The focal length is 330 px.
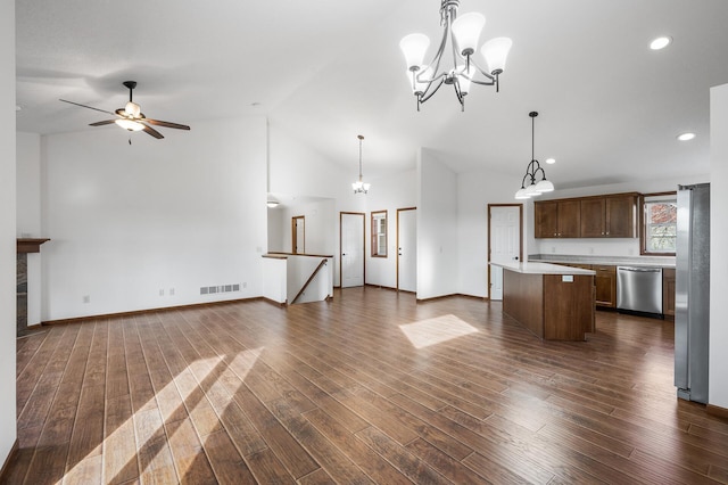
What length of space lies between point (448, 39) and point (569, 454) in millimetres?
3976

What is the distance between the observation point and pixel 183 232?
6.22m

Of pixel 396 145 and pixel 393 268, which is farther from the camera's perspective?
pixel 393 268

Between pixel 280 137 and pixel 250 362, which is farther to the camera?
pixel 280 137

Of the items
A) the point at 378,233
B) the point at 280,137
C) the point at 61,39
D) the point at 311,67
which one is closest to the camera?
the point at 61,39

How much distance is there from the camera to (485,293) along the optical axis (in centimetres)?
713

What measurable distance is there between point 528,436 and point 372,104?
4980 millimetres

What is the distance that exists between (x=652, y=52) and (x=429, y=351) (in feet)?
12.6

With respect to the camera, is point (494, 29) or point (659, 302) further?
point (659, 302)

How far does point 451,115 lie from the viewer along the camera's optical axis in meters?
5.25

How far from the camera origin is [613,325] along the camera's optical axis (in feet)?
16.6

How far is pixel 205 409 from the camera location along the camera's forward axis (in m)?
2.58

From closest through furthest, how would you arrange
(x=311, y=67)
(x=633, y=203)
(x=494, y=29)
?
1. (x=494, y=29)
2. (x=311, y=67)
3. (x=633, y=203)

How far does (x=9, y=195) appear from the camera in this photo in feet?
6.44

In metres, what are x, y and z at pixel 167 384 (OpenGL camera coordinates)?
(-1.79, -1.30, -3.04)

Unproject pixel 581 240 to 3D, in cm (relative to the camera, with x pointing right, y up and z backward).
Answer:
(436, 3, -665)

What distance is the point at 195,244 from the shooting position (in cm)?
634

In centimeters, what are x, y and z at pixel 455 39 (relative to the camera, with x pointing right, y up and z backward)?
(62, 138, -226)

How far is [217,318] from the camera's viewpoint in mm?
5520

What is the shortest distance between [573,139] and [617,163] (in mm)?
1150

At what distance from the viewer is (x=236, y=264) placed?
22.4ft

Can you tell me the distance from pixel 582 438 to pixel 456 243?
560 cm

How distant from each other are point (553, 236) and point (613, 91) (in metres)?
3.36
